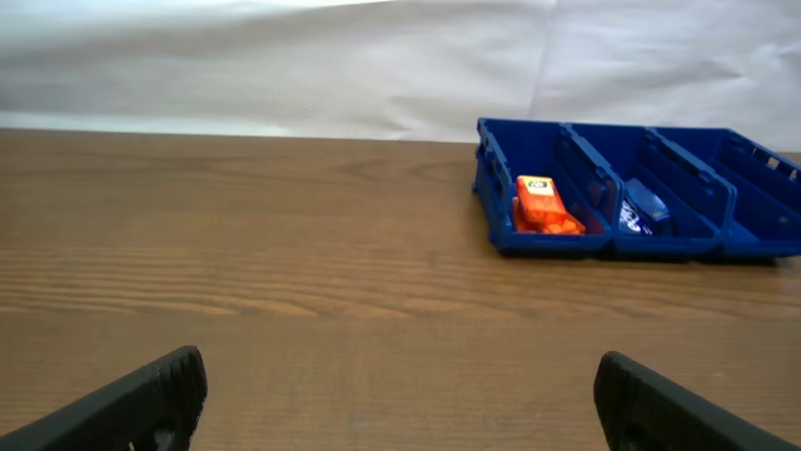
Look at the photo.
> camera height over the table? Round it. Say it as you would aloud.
Twenty-four centimetres
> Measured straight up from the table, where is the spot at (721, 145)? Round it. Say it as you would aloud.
Seven centimetres
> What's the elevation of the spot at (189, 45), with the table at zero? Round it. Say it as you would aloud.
Twelve centimetres
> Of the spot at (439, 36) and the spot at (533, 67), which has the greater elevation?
The spot at (439, 36)
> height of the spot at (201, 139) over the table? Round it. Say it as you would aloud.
Zero centimetres
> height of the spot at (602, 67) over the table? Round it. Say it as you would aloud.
Twelve centimetres
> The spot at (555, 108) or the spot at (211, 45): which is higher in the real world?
The spot at (211, 45)
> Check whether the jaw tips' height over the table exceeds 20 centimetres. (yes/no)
No
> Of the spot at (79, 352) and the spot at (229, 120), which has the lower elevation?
The spot at (79, 352)
